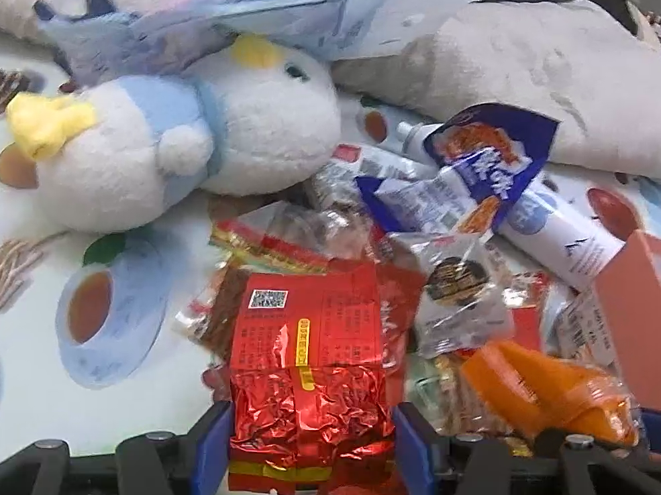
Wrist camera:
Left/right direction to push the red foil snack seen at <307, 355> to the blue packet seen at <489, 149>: right.
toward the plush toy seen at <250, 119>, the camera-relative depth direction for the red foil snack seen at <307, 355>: farther
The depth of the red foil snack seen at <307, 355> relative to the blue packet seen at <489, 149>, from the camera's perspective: closer.
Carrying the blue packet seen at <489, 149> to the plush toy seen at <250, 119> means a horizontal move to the left in the frame.
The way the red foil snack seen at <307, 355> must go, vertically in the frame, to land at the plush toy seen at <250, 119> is up.
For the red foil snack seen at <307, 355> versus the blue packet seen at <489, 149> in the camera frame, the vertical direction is down.
